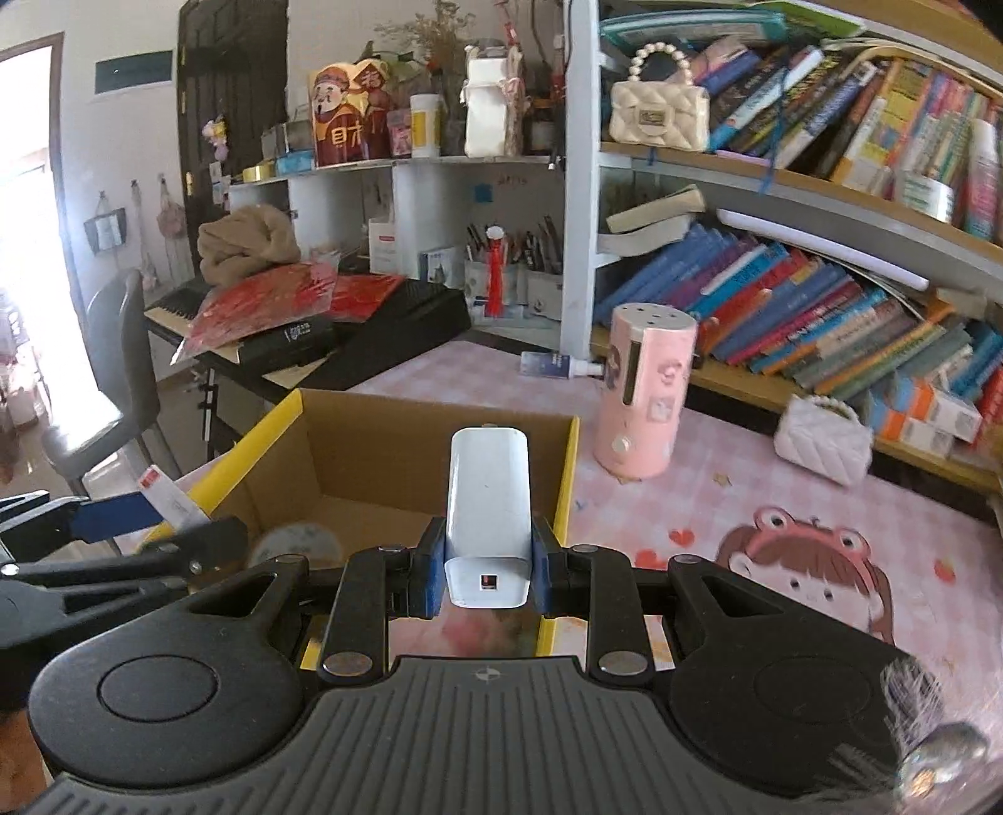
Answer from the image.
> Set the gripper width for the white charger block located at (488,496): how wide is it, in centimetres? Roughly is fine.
2
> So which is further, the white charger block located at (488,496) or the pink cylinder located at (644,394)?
pink cylinder
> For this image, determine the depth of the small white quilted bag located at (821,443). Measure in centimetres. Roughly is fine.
42
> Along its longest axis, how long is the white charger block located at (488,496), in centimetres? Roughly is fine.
5
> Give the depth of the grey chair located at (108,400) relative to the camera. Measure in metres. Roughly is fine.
1.27
